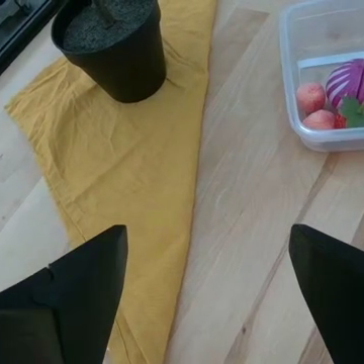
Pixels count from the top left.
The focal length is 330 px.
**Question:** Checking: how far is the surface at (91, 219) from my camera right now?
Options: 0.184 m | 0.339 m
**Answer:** 0.339 m

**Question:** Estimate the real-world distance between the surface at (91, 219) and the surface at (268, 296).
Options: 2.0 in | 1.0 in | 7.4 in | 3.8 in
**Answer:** 7.4 in

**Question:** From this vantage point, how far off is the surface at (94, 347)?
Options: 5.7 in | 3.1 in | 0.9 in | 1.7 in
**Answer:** 3.1 in

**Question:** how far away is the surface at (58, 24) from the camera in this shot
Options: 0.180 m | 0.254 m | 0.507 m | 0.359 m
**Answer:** 0.359 m

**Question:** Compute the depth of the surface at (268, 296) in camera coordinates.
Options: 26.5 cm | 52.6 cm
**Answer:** 26.5 cm

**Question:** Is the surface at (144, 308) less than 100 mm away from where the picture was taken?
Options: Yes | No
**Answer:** No

